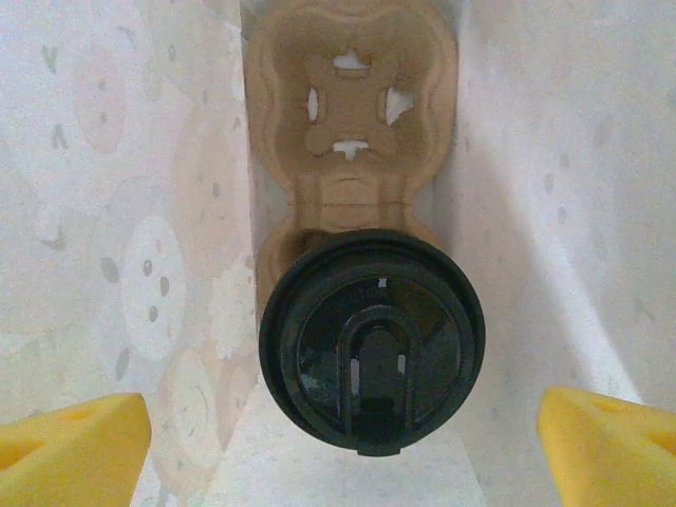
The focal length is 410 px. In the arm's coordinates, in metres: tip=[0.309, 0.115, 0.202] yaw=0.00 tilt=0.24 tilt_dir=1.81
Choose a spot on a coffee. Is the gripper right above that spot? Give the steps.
Coffee: pixel (372, 338)
Where the gripper would land: (351, 323)
Error right in the picture ≈ 0.007 m
Error up in the picture ≈ -0.005 m
Picture right, in the arm's axes = (cos(yaw), sin(yaw)) = (cos(0.00), sin(0.00)) = (1.000, 0.000)
Picture up, in the arm's axes = (-sin(yaw), cos(yaw)) = (0.000, 1.000)
Move = error right * picture right + error up * picture up = 0.007 * (1.000, 0.000) + (-0.005) * (0.000, 1.000) = (0.007, -0.005) m
Target = tip + move = (0.309, 0.115) + (0.007, -0.005) = (0.316, 0.110) m
Distance to move = sqrt(0.007^2 + (-0.005)^2) = 0.009 m
Lined up (within 0.02 m)? 0.009 < 0.02, so yes
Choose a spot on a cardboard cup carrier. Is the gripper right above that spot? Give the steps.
Cardboard cup carrier: pixel (349, 74)
Where the gripper would land: (351, 323)
Error right in the picture ≈ -0.004 m
Error up in the picture ≈ 0.110 m
Picture right, in the arm's axes = (cos(yaw), sin(yaw)) = (cos(0.00), sin(0.00)) = (1.000, 0.000)
Picture up, in the arm's axes = (-sin(yaw), cos(yaw)) = (0.000, 1.000)
Move = error right * picture right + error up * picture up = -0.004 * (1.000, 0.000) + 0.110 * (0.000, 1.000) = (-0.004, 0.110) m
Target = tip + move = (0.309, 0.115) + (-0.004, 0.110) = (0.305, 0.225) m
Distance to move = sqrt((-0.004)^2 + 0.110^2) = 0.110 m
Lined up (within 0.02 m)? 0.110 >= 0.02, so no
